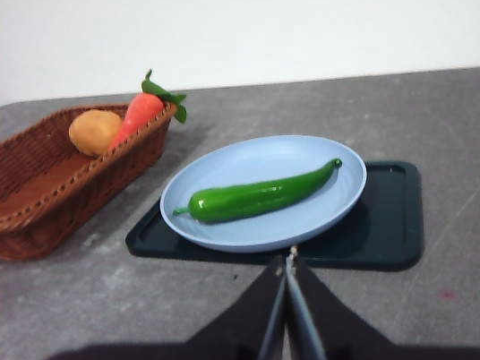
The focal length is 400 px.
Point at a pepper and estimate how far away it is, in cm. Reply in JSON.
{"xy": [218, 203], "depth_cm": 36.5}
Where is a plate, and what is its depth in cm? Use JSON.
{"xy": [272, 158], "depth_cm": 46.5}
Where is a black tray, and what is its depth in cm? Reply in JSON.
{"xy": [378, 236], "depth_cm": 33.9}
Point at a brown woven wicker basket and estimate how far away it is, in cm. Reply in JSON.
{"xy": [65, 193], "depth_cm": 36.3}
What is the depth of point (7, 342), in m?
0.301
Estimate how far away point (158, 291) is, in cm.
32.5
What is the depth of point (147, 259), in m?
0.363
